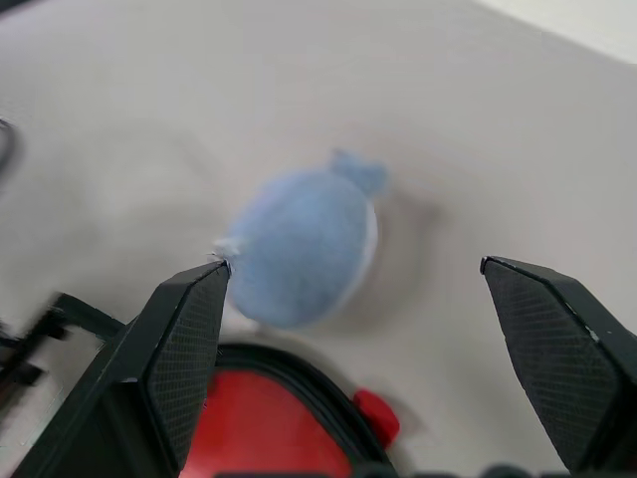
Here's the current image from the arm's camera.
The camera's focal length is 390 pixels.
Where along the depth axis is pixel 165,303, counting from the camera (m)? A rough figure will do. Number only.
0.07
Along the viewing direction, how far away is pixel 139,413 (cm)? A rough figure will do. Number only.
6
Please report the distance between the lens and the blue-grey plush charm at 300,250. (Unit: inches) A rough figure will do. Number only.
7
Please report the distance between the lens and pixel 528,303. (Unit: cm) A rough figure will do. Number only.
8
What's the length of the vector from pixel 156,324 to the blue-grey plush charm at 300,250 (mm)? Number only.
123
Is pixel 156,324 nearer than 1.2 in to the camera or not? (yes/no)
no
